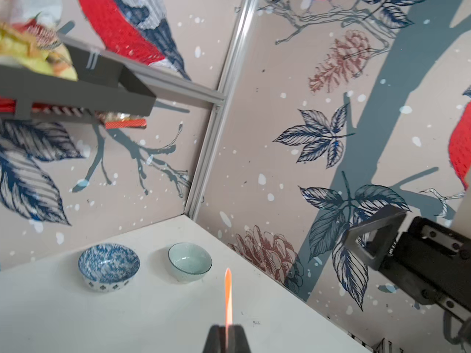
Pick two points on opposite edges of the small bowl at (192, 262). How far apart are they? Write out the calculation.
Actual size ≈ 10.6 cm
Opposite edges: (171, 264), (211, 258)
Size in the image = √((211 - 171)² + (264 - 258)²) = 40 px
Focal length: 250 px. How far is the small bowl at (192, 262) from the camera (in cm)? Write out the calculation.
Depth = focal length × actual size / size in the image = 250 × 10.6 / 40 = 66.2 cm
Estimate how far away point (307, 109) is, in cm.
71.4
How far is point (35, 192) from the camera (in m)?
0.515
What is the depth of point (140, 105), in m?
0.420
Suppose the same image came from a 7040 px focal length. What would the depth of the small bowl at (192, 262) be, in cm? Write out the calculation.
Depth = focal length × actual size / size in the image = 7040 × 10.6 / 40 = 1865.6 cm
